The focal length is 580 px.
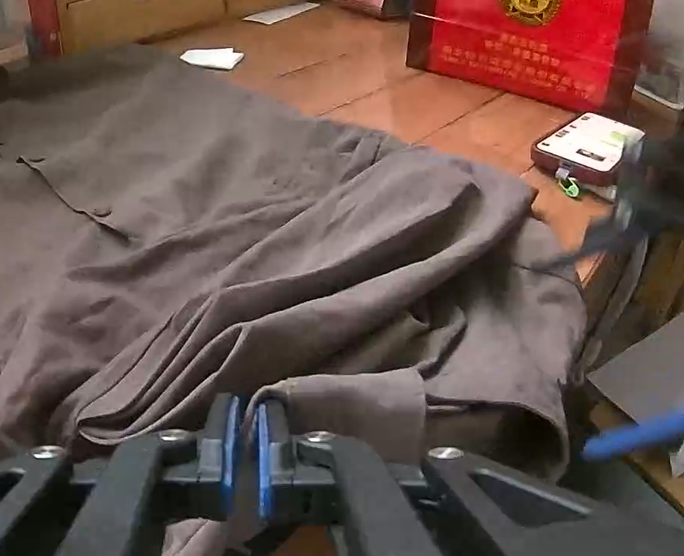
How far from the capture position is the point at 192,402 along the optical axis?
0.221 metres

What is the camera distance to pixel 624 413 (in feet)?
2.266

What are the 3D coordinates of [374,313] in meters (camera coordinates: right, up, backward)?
(0.015, -0.016, -0.266)

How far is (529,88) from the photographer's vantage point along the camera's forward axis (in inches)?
23.93

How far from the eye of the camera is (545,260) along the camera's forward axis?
13.65 inches

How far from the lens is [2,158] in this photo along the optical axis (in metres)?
0.414

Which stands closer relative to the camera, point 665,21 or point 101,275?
point 101,275

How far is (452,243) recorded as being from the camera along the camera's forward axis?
34.8cm

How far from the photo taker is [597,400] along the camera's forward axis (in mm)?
718

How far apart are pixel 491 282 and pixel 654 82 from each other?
541mm

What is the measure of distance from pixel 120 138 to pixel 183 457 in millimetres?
410

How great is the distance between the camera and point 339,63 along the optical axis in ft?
2.127

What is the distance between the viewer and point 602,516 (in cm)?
7.3

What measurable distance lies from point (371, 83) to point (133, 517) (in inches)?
23.53

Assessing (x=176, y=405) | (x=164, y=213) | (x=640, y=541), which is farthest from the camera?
(x=164, y=213)

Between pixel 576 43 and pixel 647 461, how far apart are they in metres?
0.519

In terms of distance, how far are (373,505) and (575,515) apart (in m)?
0.032

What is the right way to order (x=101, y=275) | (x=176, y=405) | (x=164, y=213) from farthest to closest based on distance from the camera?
1. (x=164, y=213)
2. (x=101, y=275)
3. (x=176, y=405)

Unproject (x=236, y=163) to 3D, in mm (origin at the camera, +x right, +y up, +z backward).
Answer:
(-81, 89, -436)

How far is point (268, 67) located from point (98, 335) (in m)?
0.453

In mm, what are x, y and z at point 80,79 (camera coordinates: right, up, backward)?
(-272, 212, -541)

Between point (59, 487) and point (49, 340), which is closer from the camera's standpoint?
point (59, 487)

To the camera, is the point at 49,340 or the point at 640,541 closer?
the point at 640,541
